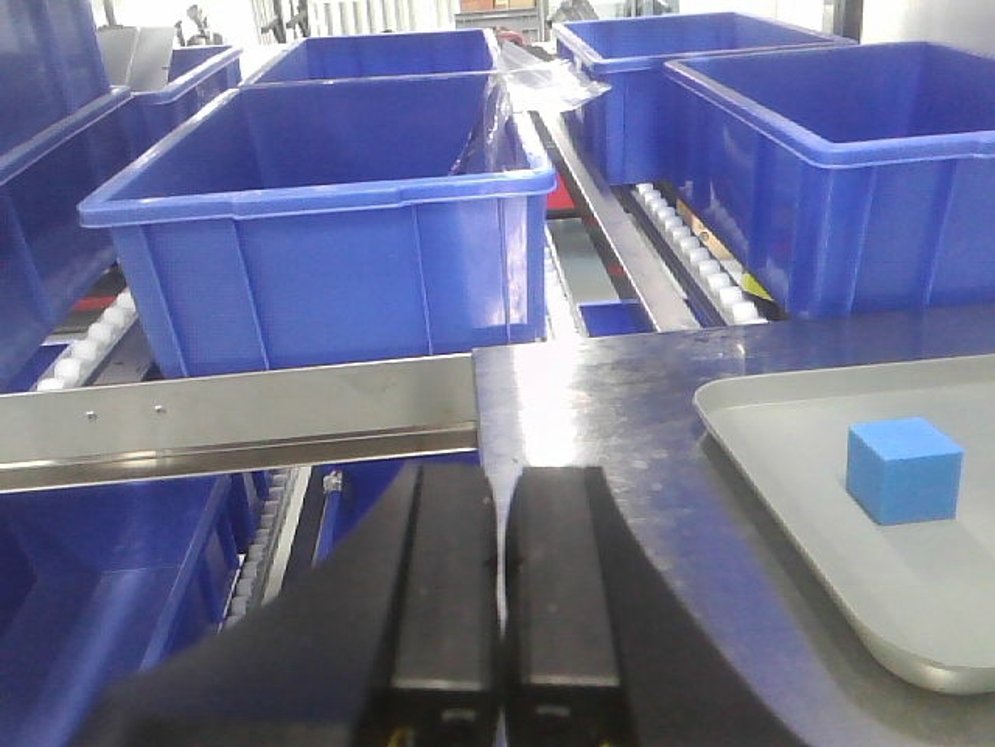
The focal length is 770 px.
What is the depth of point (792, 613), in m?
0.316
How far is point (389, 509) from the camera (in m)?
0.107
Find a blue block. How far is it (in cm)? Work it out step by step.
Position in the image: (904, 466)
Edges: (904, 419), (904, 522)
Apparent size = 522 - 419 = 103 px
Physical size ≈ 4.8 cm
Distance = focal length * physical size / apparent size = 770 * 4.8 / 103 = 35.9 cm
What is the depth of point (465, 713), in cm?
7.6
